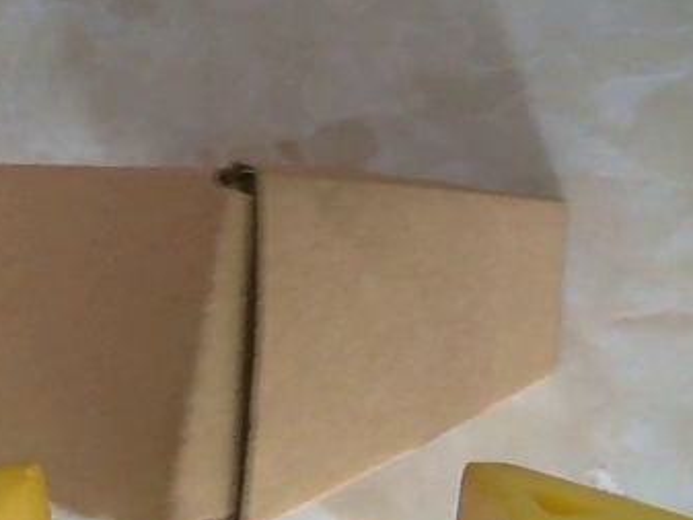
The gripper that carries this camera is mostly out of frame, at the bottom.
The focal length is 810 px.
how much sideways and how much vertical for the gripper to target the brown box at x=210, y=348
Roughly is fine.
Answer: 1cm to the left, 1cm up
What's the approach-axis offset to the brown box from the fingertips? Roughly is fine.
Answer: 2cm
